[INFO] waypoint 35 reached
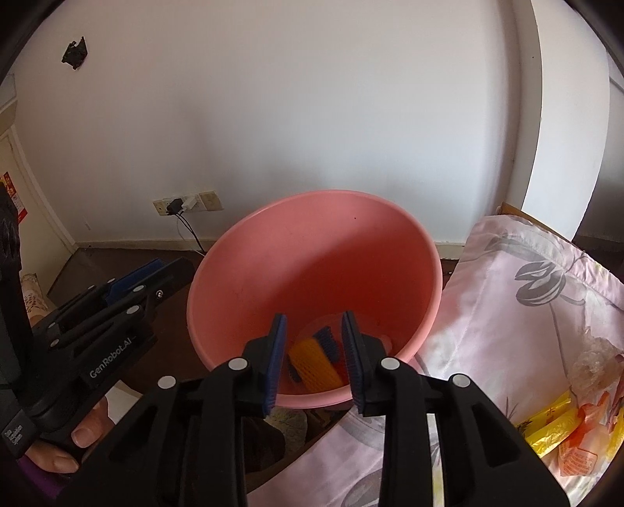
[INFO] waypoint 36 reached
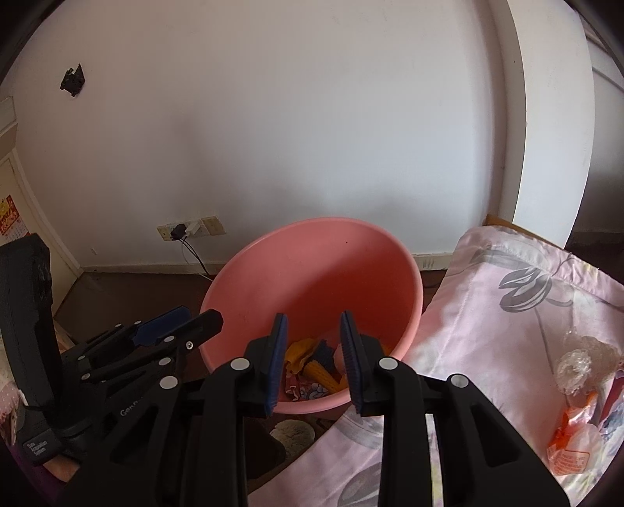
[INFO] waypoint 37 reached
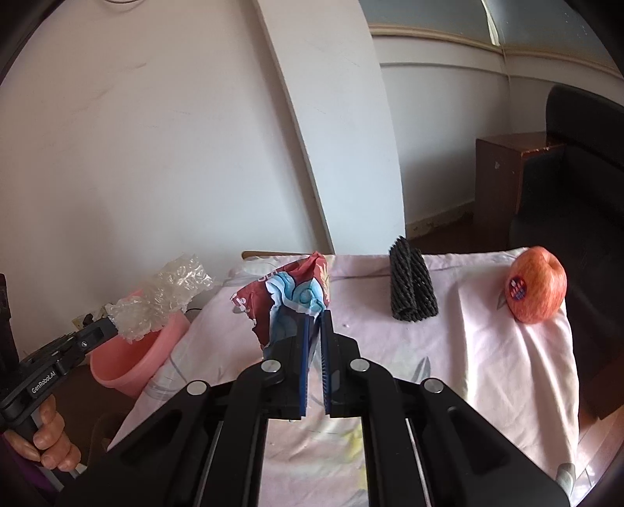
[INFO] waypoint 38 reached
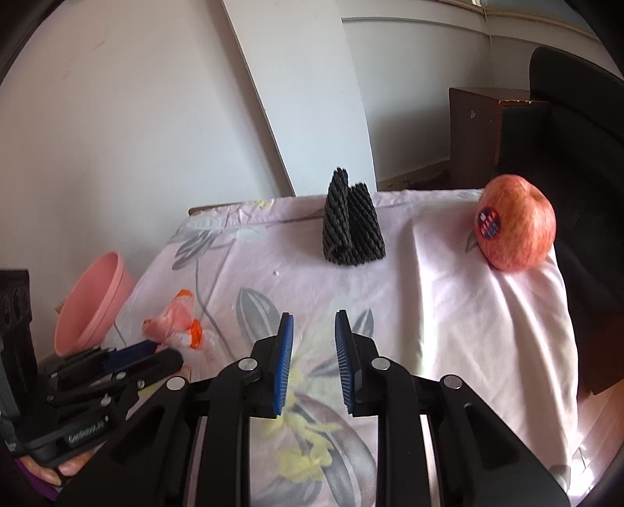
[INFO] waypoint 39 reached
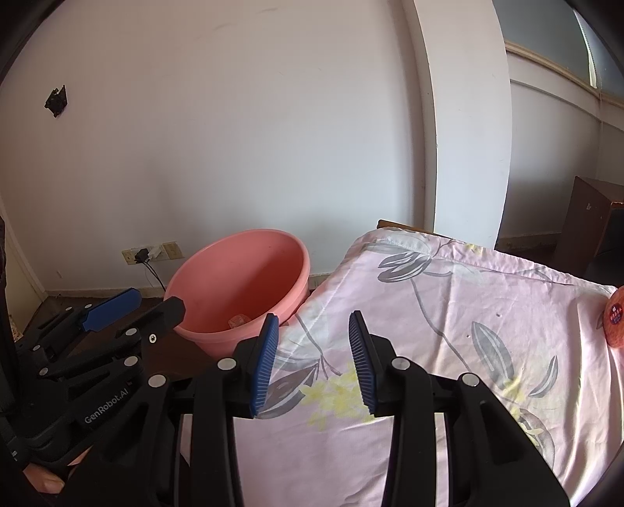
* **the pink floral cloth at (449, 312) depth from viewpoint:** 9.5 in
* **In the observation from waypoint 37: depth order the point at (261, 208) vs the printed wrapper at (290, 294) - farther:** the point at (261, 208)
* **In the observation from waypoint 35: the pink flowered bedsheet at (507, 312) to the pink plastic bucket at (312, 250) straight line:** 9.4 in
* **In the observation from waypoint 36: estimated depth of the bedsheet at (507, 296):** 7.1 in
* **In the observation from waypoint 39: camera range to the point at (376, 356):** 3.3 in
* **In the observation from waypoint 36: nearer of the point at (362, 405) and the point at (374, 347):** the point at (362, 405)
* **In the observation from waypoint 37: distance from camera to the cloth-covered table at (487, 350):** 7.2 in
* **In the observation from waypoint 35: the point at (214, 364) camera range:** 5.8 in
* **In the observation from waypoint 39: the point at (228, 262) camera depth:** 16.4 in
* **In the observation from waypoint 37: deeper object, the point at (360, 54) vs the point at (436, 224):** the point at (436, 224)
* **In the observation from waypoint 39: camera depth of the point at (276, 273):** 16.6 in
